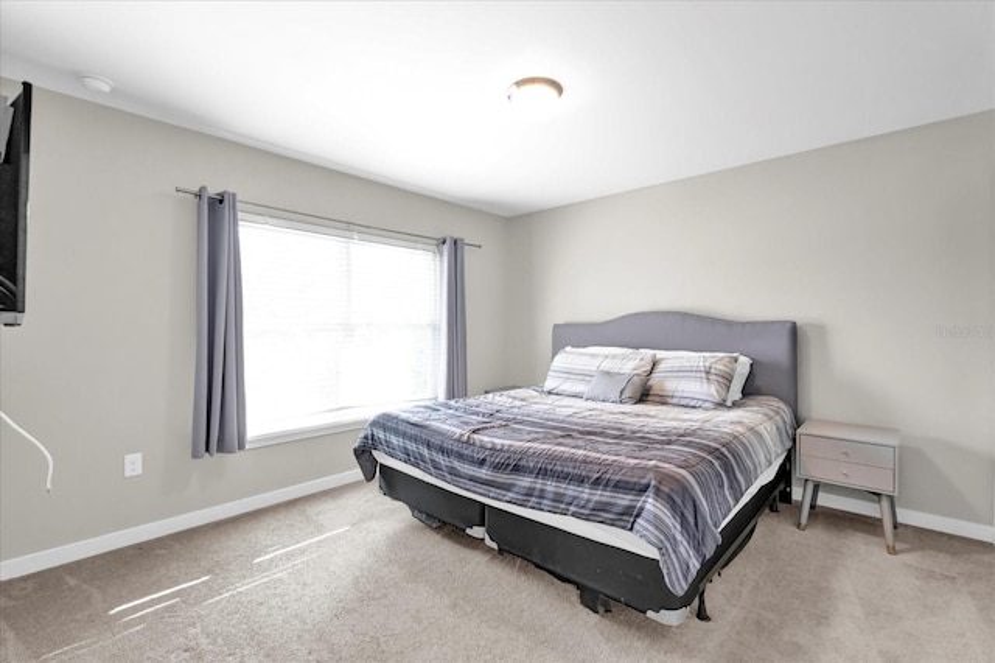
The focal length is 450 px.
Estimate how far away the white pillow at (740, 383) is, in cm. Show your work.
Edges: (745, 356), (732, 405)
Physical size ~ 35.2 cm
Apparent size = sqrt((745 - 732)**2 + (405 - 356)**2) = 51 px
Distance from the camera = focal length * physical size / apparent size = 450 * 35.2 / 51 = 310.6 cm
